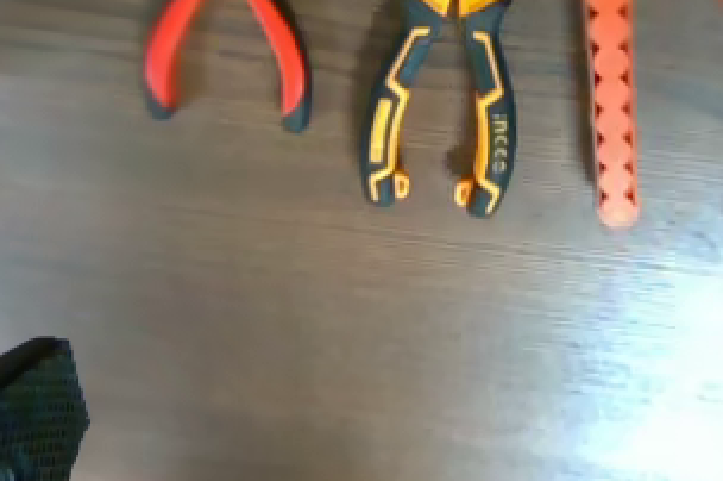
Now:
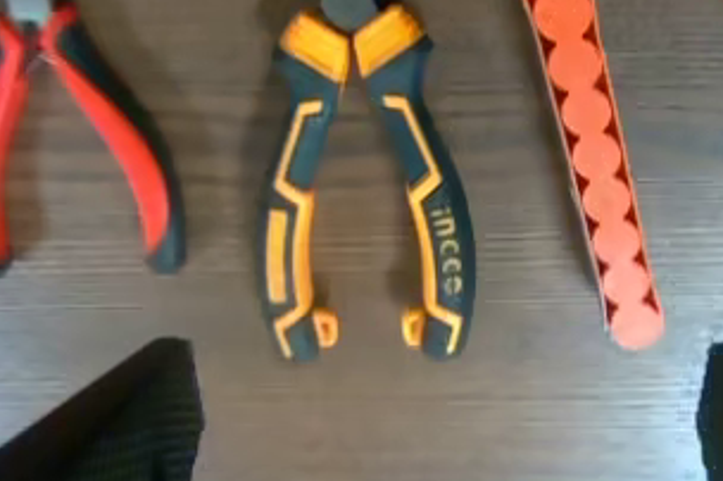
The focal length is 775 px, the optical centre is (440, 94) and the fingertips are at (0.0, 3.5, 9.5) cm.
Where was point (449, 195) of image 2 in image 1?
[506, 105]
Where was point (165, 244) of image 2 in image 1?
[296, 111]
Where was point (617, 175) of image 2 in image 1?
[623, 108]
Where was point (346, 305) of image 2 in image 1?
[414, 171]
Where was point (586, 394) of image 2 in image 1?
[572, 255]
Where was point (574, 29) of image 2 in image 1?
[613, 5]
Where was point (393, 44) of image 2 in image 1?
out of view
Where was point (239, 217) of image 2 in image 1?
[348, 99]
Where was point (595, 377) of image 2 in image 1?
[581, 245]
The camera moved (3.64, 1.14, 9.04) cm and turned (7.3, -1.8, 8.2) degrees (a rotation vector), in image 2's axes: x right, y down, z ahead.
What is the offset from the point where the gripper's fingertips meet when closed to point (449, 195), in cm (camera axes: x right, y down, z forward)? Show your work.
In image 1: (506, 105)
Lens distortion: small
Corrected for the turn = (506, 105) rotated by (-7.3, 1.8, -8.2) degrees = (539, 193)
Parallax in x = 539 - 449 = 90 px
Pixels from centre = 539 - 440 = 99 px
Depth = (focal length * move right - pixels from centre * move ahead) / parallax = (775 * 3.64 - 99 * 9.04) / 90 = (2821 - 894.96) / 90 = 1926.04 / 90 = 21.4 cm
Right of the camera = (x - centre x) * depth / focal length = (449 - 440) * 21.4 / 775 = 0.2 cm
Down from the camera = (y - centre y) * depth / focal length = (195 - 94) * 21.4 / 775 = 2.8 cm
From the fingertips = (right, down, depth) - fingertips = (0.2, 2.8, 21.4) - (0.0, 3.5, 9.5) = (0.2, -0.7, 11.9) cm
Between the fingers? no
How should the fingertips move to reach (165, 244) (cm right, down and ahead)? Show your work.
In image 1: (296, 111)
Lens distortion: small
Corrected for the turn = (296, 111) rotated by (-7.3, 1.8, -8.2) degrees = (330, 229)
Parallax in x = 330 - 165 = 165 px
Pixels from centre = 330 - 440 = -110 px
Depth = (focal length * move right - pixels from centre * move ahead) / parallax = (775 * 3.64 - (-110) * 9.04) / 165 = (2821 - (-994.4)) / 165 = 3815.4 / 165 = 23.1 cm
Right of the camera = (x - centre x) * depth / focal length = (165 - 440) * 23.1 / 775 = -8.2 cm
Down from the camera = (y - centre y) * depth / focal length = (244 - 94) * 23.1 / 775 = 4.5 cm
From the fingertips = (right, down, depth) - fingertips = (-8.2, 4.5, 23.1) - (0.0, 3.5, 9.5) = (-8.2, 1.0, 13.6) cm
Between the fingers? no
